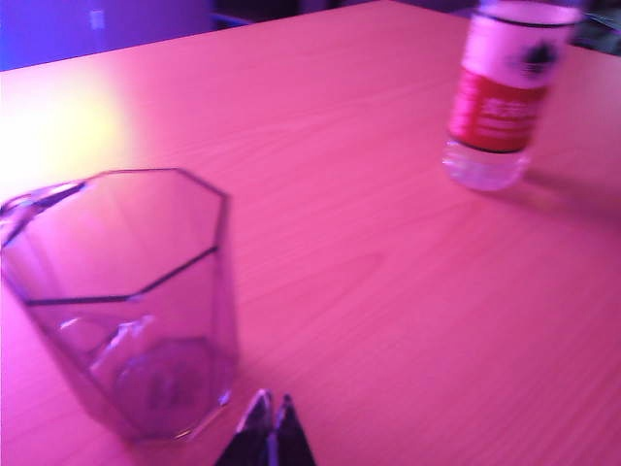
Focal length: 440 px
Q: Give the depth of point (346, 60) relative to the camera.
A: Depth: 0.616 metres.
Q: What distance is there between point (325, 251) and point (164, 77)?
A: I'd say 0.390 metres.
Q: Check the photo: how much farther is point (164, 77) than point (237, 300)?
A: It's 0.294 metres deeper.
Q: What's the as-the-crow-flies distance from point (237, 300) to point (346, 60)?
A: The distance is about 0.457 metres.
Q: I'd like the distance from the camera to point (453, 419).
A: Around 0.209 metres.
